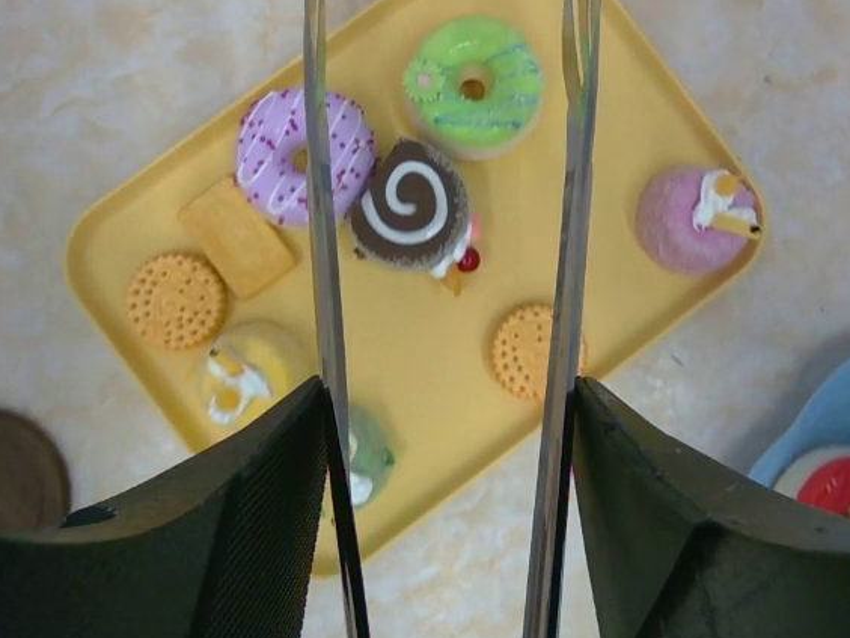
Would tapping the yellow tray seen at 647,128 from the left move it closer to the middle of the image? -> no
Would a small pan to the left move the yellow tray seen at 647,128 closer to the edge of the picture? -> yes
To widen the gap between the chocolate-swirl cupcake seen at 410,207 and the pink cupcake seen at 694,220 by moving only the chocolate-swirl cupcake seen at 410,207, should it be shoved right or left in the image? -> left
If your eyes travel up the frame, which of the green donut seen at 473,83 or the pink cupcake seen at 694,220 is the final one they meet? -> the green donut
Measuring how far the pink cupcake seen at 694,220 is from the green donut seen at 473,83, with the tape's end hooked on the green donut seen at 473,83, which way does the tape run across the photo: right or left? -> right
